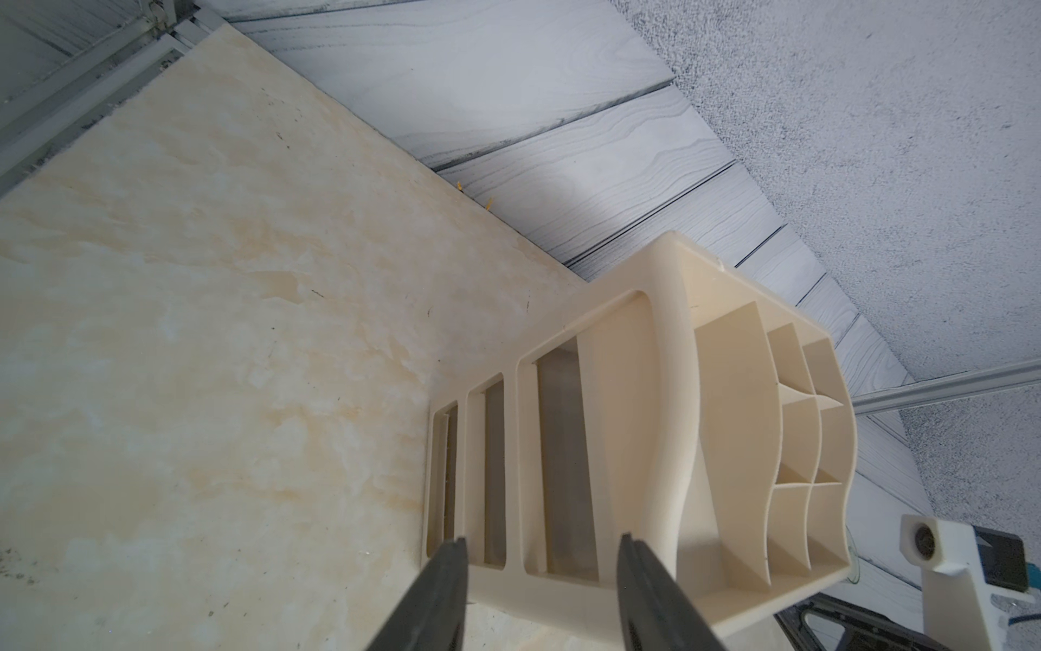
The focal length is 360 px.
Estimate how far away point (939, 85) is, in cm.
33.6
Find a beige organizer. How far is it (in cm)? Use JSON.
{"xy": [659, 416], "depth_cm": 14.5}
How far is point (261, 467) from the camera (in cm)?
27.6
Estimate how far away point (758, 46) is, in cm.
33.6
